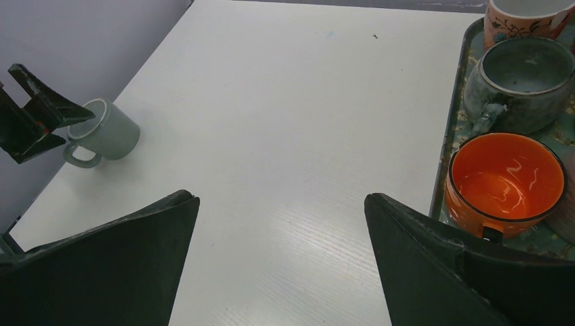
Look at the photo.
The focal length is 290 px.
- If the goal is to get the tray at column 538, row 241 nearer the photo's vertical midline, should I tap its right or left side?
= right
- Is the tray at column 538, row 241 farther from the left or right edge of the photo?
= left
